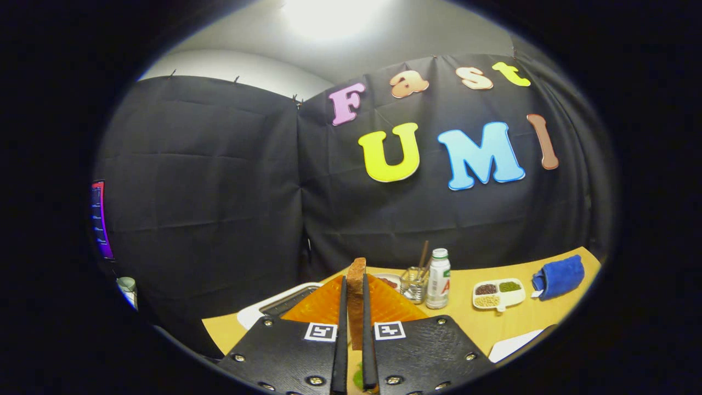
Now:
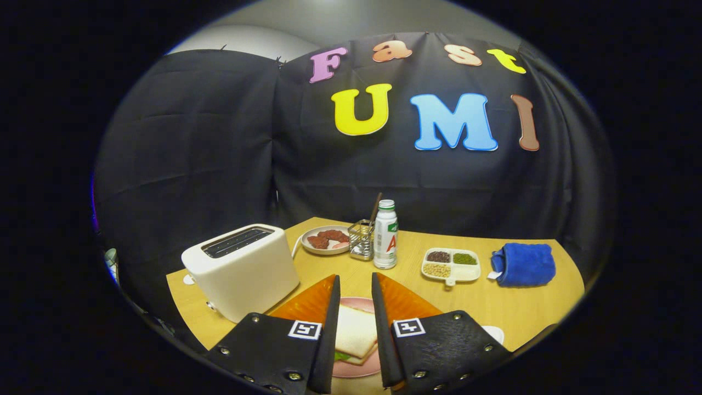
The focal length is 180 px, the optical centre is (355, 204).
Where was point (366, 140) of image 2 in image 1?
[400, 184]
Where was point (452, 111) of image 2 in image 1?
[478, 145]
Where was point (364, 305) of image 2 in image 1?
hidden
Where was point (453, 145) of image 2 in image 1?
[485, 180]
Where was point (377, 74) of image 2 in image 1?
[400, 112]
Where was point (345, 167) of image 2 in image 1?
[381, 213]
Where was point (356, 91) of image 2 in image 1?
[383, 133]
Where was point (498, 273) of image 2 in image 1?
[540, 291]
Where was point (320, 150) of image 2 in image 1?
[354, 197]
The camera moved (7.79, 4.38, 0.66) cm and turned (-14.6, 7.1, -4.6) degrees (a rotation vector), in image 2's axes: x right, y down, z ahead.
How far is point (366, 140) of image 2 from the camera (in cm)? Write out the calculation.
Match in image 1: (400, 184)
Lens distortion: too large to triangulate
Estimated depth ≈ 81.2 cm
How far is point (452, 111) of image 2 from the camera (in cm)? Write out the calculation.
Match in image 1: (478, 145)
Lens distortion: too large to triangulate
Estimated depth ≈ 59.4 cm
